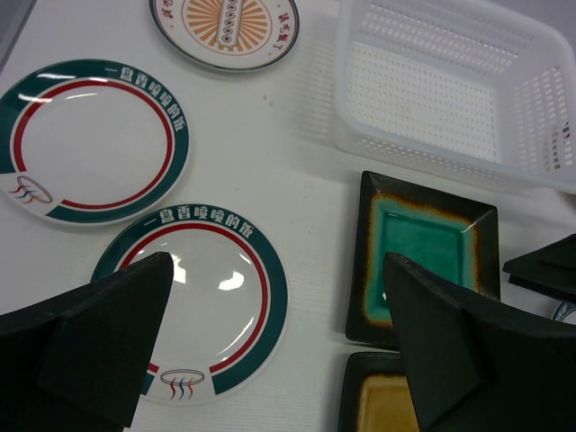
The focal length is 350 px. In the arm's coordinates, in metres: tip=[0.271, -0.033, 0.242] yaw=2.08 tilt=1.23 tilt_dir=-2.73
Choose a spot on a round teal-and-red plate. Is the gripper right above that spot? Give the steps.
Round teal-and-red plate: pixel (193, 306)
Going straight down, the gripper lands at: (226, 309)
Offset right in the picture ≈ -0.034 m
Offset up in the picture ≈ 0.002 m
Picture right, in the arm's axes = (cos(yaw), sin(yaw)) = (cos(2.08), sin(2.08)) = (-0.487, 0.873)
Picture up, in the arm's axes = (-sin(yaw), cos(yaw)) = (-0.873, -0.487)
Move = offset right * picture right + offset up * picture up = -0.034 * (-0.487, 0.873) + 0.002 * (-0.873, -0.487) = (0.015, -0.031) m
Target = tip + move = (0.271, -0.033) + (0.015, -0.031) = (0.286, -0.064) m
Distance to move = sqrt(0.015^2 + (-0.031)^2) = 0.034 m
Lined up (within 0.02 m)? 0.034 >= 0.02, so no
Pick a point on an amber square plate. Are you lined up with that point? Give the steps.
Amber square plate: pixel (387, 407)
Going straight down, the gripper lands at: (226, 309)
Offset right in the picture ≈ 0.177 m
Offset up in the picture ≈ -0.101 m
Picture right, in the arm's axes = (cos(yaw), sin(yaw)) = (cos(2.08), sin(2.08)) = (-0.487, 0.873)
Picture up, in the arm's axes = (-sin(yaw), cos(yaw)) = (-0.873, -0.487)
Move = offset right * picture right + offset up * picture up = 0.177 * (-0.487, 0.873) + (-0.101) * (-0.873, -0.487) = (0.002, 0.204) m
Target = tip + move = (0.271, -0.033) + (0.002, 0.204) = (0.273, 0.171) m
Distance to move = sqrt(0.002^2 + 0.204^2) = 0.204 m
Lined up (within 0.02 m)? 0.204 >= 0.02, so no
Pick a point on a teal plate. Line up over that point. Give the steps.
Teal plate: pixel (423, 243)
Going straight down, the gripper lands at: (226, 309)
Offset right in the picture ≈ 0.244 m
Offset up in the picture ≈ 0.086 m
Picture right, in the arm's axes = (cos(yaw), sin(yaw)) = (cos(2.08), sin(2.08)) = (-0.487, 0.873)
Picture up, in the arm's axes = (-sin(yaw), cos(yaw)) = (-0.873, -0.487)
Move = offset right * picture right + offset up * picture up = 0.244 * (-0.487, 0.873) + 0.086 * (-0.873, -0.487) = (-0.194, 0.171) m
Target = tip + move = (0.271, -0.033) + (-0.194, 0.171) = (0.077, 0.138) m
Distance to move = sqrt((-0.194)^2 + 0.171^2) = 0.259 m
Already lined up (within 0.02 m)? 0.259 >= 0.02, so no
